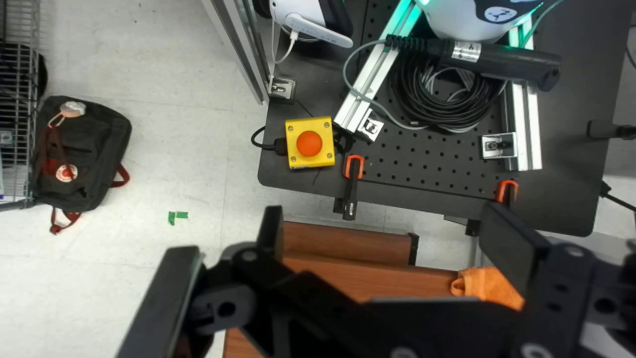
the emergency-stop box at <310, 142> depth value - 54 cm
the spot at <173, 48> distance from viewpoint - 134 cm
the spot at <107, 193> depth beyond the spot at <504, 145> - 76 cm
